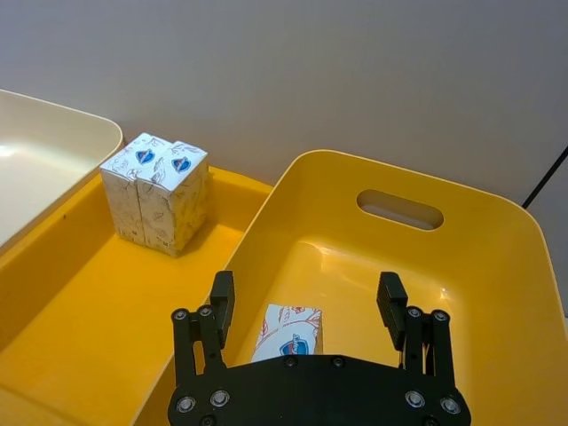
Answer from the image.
Query: Tell me the distance from the viewpoint to the point at 350,316. I need it in inches. Leave out the unit.
Result: 13.1
Query: Can you measure the point at 260,374 to the yellow tray at 80,328, in inches? Leave out the unit.
Result: 10.0
Query: Give the depth of the yellow tray at 80,328 relative to the camera. I need it in inches. Leave out the unit.
Result: 11.8
Query: Which is the more faraway one, the point at 112,71 or the point at 227,408?
Result: point at 112,71
Query: The point at 260,374 or the point at 364,327: which one is nearer the camera?
Result: point at 260,374
Query: What's the camera depth reading for the point at 248,374, in inches? Leave out the unit.
Result: 4.6
Query: Let me check the distance from the point at 42,311 to the point at 364,327. I need it in inches. Leave out the unit.
Result: 11.4
